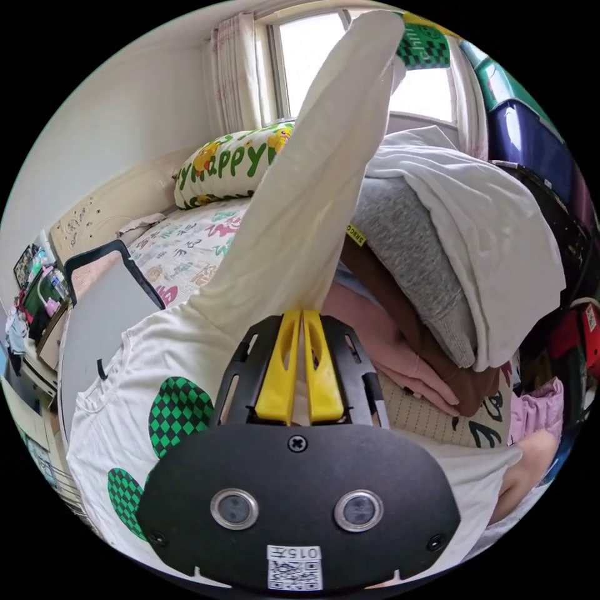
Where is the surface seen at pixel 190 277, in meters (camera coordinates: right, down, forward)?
(-0.260, -0.069, 0.357)

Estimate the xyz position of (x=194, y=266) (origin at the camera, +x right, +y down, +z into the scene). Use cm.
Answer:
(-26.9, -10.2, 38.2)

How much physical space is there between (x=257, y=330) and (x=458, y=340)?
170 millimetres

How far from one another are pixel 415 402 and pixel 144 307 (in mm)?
489

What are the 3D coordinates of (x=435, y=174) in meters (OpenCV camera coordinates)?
(0.119, -0.119, 0.102)

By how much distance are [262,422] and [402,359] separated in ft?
0.477

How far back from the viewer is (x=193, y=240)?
1.630 ft

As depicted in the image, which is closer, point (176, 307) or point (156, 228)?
point (176, 307)

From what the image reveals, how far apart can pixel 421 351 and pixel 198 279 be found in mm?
416

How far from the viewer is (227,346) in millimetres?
208

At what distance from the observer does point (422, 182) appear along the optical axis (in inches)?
4.32

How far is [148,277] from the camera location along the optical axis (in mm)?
386

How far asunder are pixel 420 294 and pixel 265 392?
0.462ft

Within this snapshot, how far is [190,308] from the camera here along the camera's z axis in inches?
9.69

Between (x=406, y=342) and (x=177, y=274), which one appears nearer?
(x=406, y=342)

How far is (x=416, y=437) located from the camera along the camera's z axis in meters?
0.135

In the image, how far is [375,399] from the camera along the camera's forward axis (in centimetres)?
6.4

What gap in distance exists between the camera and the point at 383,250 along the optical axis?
137mm

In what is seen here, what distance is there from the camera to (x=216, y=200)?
93.9 cm

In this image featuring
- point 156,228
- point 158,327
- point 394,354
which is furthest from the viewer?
point 156,228

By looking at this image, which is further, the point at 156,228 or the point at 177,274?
the point at 156,228

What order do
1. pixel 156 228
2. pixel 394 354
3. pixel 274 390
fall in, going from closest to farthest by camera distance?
pixel 274 390 < pixel 394 354 < pixel 156 228

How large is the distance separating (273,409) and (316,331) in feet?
0.167
